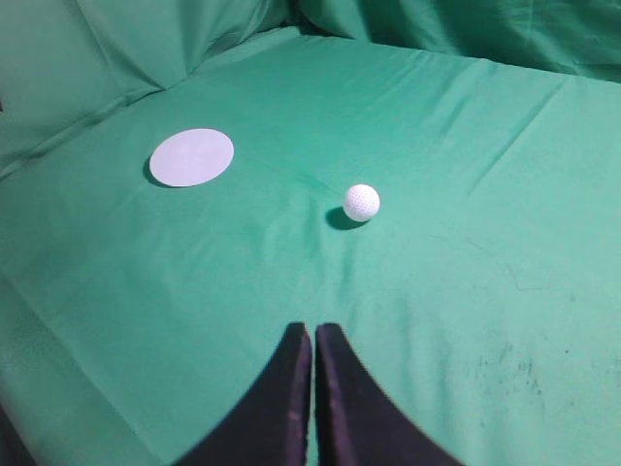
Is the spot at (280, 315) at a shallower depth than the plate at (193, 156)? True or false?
True
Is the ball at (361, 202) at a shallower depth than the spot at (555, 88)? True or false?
True
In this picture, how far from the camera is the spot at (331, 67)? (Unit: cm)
84.1 centimetres
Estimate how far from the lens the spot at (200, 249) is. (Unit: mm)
552 millimetres
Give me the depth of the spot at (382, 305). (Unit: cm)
44.8 centimetres
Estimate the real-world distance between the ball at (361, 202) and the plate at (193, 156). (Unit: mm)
295 millimetres
